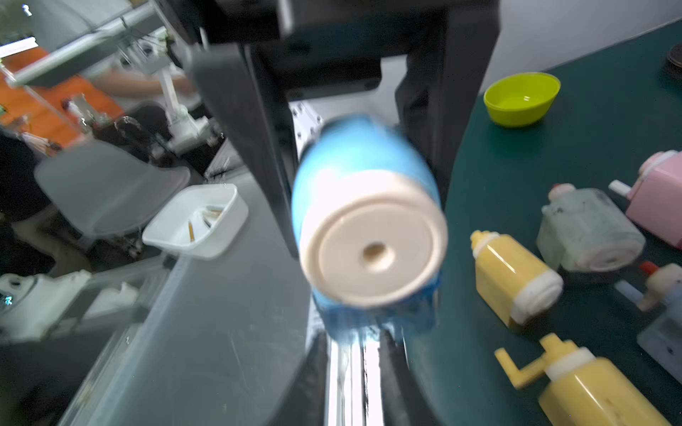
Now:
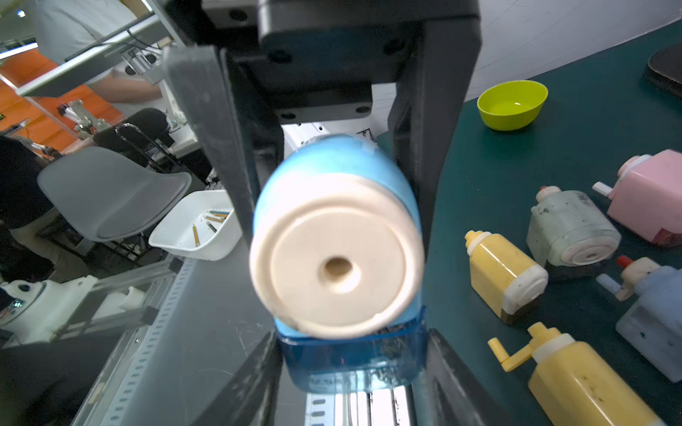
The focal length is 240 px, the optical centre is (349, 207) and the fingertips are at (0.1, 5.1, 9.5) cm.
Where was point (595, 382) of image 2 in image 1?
[620, 407]
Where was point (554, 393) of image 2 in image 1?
[571, 417]
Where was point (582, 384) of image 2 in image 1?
[605, 410]
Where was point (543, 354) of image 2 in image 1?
[558, 371]
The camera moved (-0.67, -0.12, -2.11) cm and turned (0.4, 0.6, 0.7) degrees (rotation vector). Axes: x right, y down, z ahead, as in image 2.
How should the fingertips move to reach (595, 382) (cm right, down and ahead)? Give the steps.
In image 1: (620, 407)
Lens distortion: small
Corrected for the turn = (620, 407) rotated by (-0.4, -0.6, -0.7) degrees = (618, 404)
Shift in x = 618 - 595 = 23 px
Pixels from centre = 618 - 349 = 269 px
Depth = (focal length * move right - pixels from centre * move ahead) / shift = (240 * (-0.67) - 269 * (-2.11)) / 23 = (-160.8 - (-567.59)) / 23 = 406.79 / 23 = 17.7 cm
Right of the camera ≈ 18.1 cm
Down from the camera ≈ 12.1 cm
Offset = (right, down, depth) - fingertips = (18.1, 12.1, 17.7) - (0.1, 5.1, 9.5) = (18.0, 7.0, 8.2) cm
If I closed now, would that point be between the fingertips? no
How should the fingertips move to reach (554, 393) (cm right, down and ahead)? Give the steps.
In image 1: (571, 417)
Lens distortion: small
Corrected for the turn = (571, 417) rotated by (-0.4, -0.6, -0.7) degrees = (570, 415)
Shift in y = 415 - 393 = 22 px
Pixels from centre = 415 - 207 = 208 px
Depth = (focal length * move down - pixels from centre * move ahead) / shift = (240 * (-0.12) - 208 * (-2.11)) / 22 = (-28.8 - (-438.88)) / 22 = 410.08 / 22 = 18.6 cm
Right of the camera ≈ 15.9 cm
Down from the camera ≈ 13.6 cm
Offset = (right, down, depth) - fingertips = (15.9, 13.6, 18.6) - (0.1, 5.1, 9.5) = (15.8, 8.5, 9.1) cm
If I closed now, would that point be between the fingertips? no
